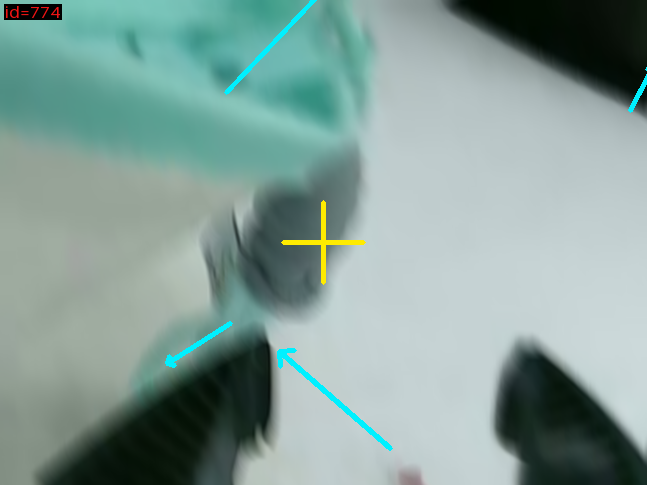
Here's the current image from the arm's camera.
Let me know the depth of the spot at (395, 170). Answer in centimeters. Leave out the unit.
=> 30.7
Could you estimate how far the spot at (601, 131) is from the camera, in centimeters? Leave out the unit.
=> 35.2
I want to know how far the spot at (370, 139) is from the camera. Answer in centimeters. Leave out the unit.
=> 31.4
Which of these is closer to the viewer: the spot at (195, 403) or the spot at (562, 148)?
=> spot at (195, 403)
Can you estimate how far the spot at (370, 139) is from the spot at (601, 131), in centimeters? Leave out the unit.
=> 12.2
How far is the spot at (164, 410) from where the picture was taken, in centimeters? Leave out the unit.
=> 11.1
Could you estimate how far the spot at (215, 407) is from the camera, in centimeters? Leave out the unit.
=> 11.3
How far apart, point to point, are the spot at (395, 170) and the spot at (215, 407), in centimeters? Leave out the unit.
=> 20.8
